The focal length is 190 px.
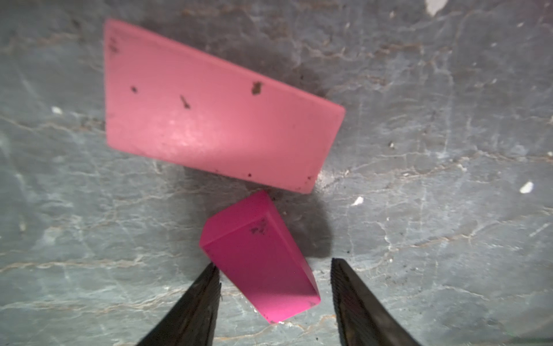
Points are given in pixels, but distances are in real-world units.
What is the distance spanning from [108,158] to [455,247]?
7.11 inches

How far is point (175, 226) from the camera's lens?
8.1cm

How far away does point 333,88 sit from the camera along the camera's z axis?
6.7cm

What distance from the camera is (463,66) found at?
7.1 centimetres

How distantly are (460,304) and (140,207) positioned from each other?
0.23 m

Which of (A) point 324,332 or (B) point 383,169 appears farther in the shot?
(A) point 324,332

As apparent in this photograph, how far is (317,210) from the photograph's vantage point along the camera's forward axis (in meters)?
0.09

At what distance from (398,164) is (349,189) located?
0.02 m

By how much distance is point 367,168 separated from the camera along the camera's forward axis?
8.3 cm

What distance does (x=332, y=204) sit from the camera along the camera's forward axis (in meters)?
0.09

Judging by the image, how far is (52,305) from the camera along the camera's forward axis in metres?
0.09

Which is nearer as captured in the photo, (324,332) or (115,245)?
(115,245)

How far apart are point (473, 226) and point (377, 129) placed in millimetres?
93

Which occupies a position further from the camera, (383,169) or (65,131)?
(383,169)

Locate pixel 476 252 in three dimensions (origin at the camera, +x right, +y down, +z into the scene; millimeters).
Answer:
(127, 51, 122)

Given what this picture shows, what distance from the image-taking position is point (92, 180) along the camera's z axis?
6.8 centimetres

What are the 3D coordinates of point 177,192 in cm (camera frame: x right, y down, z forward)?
(-3.8, 1.0, 7.4)

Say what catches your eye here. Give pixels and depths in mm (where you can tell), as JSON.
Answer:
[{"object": "grey worktop", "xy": [448, 150], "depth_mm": 86}, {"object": "light pink block", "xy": [215, 107]}, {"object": "magenta block", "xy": [257, 254]}]
